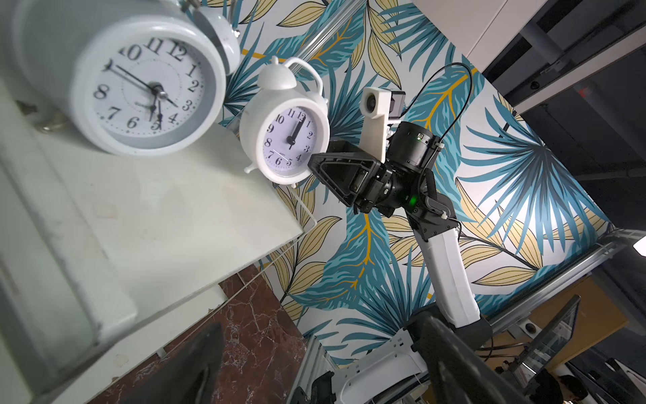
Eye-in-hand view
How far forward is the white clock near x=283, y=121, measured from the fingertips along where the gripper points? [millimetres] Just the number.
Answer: 168
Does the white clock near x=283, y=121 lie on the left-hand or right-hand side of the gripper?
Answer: left
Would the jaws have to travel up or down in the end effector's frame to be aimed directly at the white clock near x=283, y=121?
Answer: up
